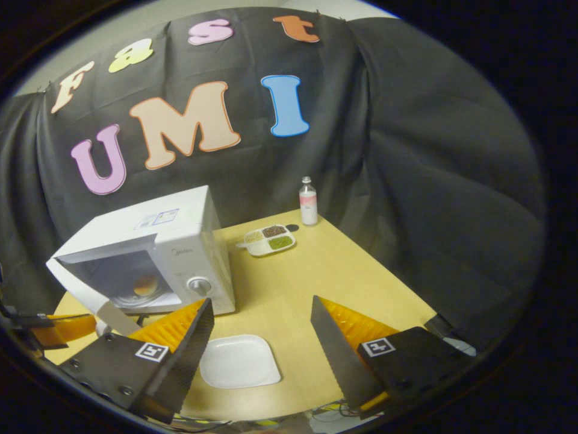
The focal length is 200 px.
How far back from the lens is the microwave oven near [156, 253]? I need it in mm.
276 mm

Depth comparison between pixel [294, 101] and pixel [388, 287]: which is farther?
pixel [294, 101]

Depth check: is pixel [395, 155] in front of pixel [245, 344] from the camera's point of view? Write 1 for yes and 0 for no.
0

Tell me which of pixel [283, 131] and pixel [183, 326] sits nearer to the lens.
pixel [183, 326]

